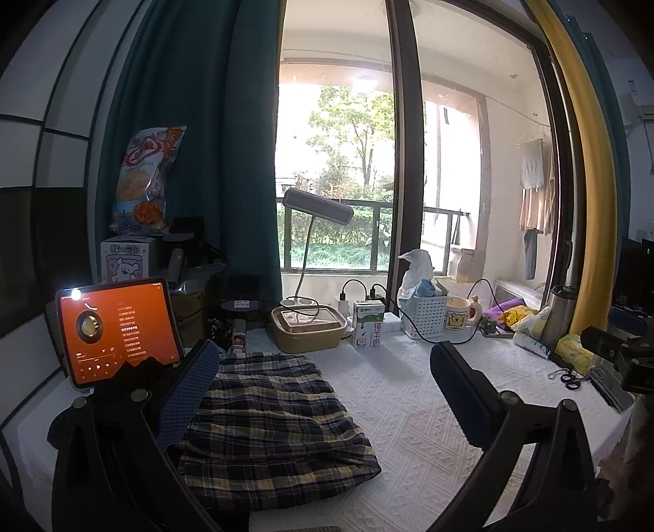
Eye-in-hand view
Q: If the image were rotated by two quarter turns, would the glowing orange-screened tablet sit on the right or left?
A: right
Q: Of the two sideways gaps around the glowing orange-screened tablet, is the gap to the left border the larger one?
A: no
